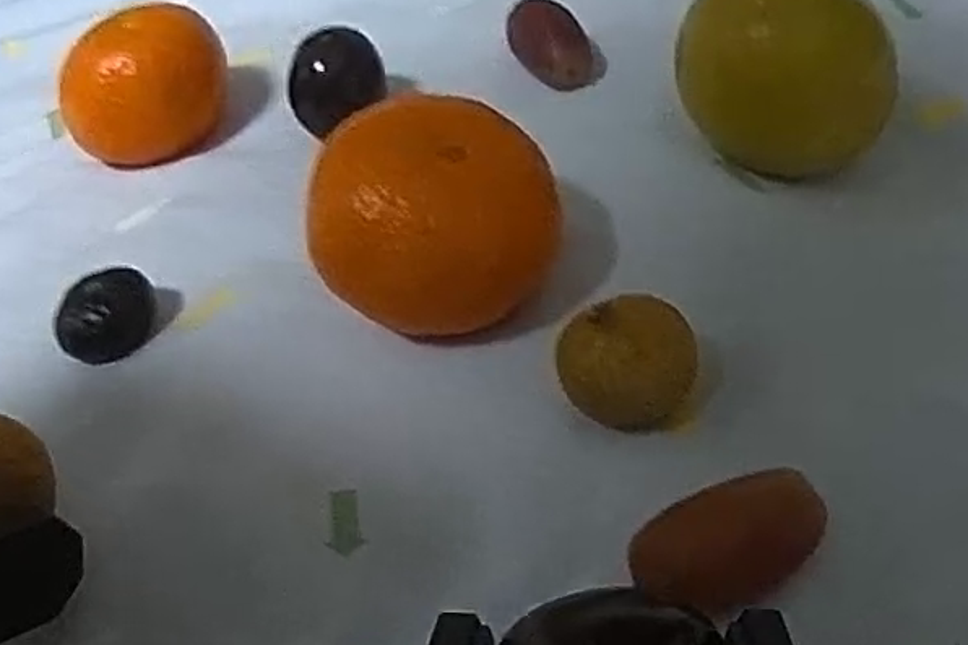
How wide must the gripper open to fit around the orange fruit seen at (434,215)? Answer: That'd be about 46 mm.
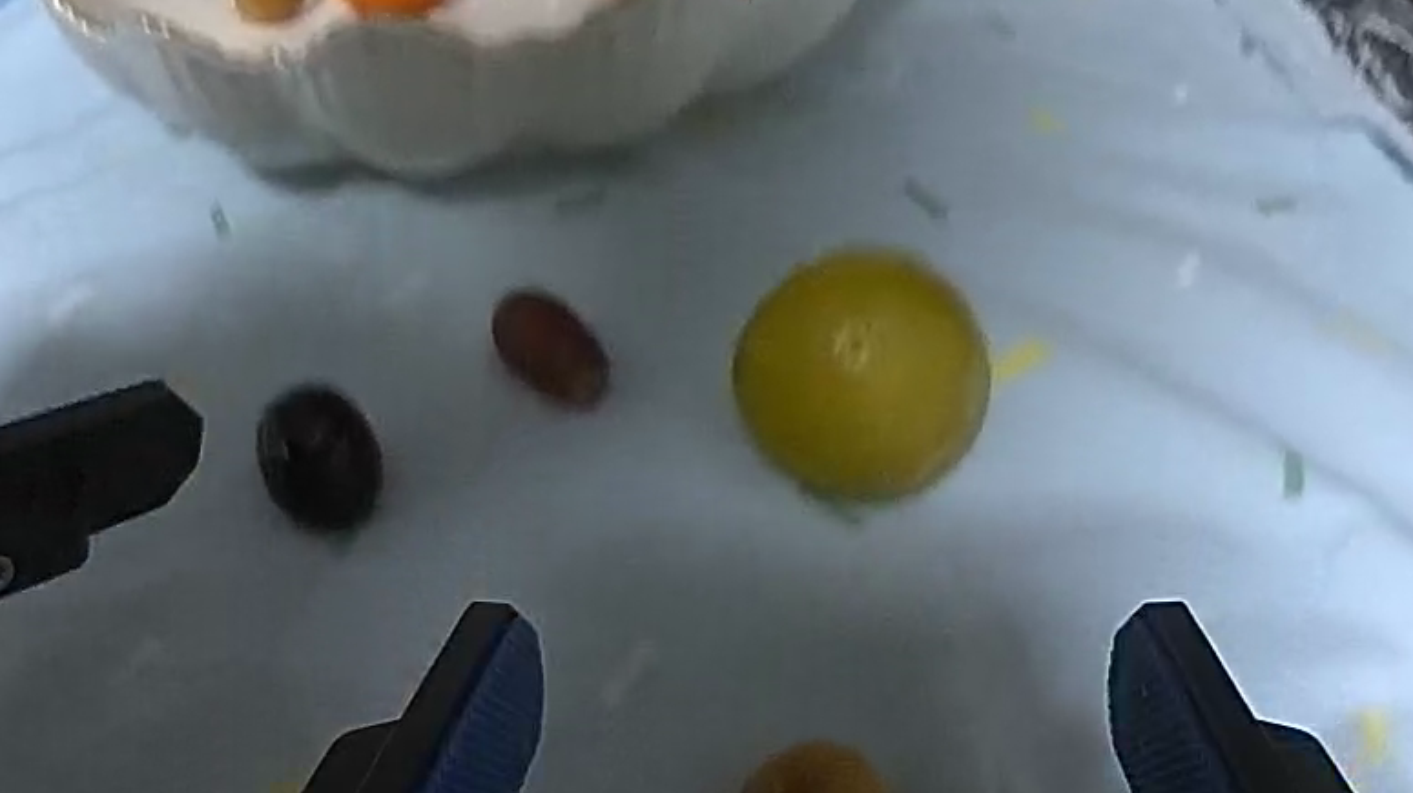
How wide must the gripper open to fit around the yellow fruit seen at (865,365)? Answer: That'd be about 46 mm.
